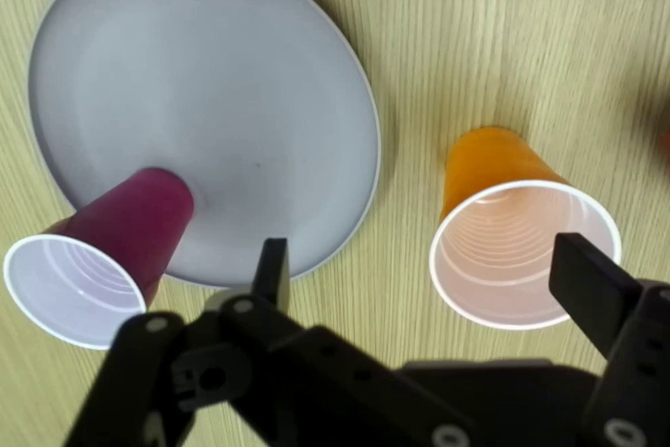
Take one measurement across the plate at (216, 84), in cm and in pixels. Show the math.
Actual span: about 26.5 cm
Edge pixels: (32, 125), (378, 125)
Apparent span = 378 - 32 = 346 px
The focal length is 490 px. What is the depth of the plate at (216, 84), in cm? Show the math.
Depth = focal length * actual span / apparent span = 490 * 26.5 / 346 = 37.5 cm
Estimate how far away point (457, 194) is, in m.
0.257
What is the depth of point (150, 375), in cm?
9.3
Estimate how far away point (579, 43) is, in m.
0.306
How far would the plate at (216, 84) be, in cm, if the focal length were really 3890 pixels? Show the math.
Depth = focal length * actual span / apparent span = 3890 * 26.5 / 346 = 297.9 cm
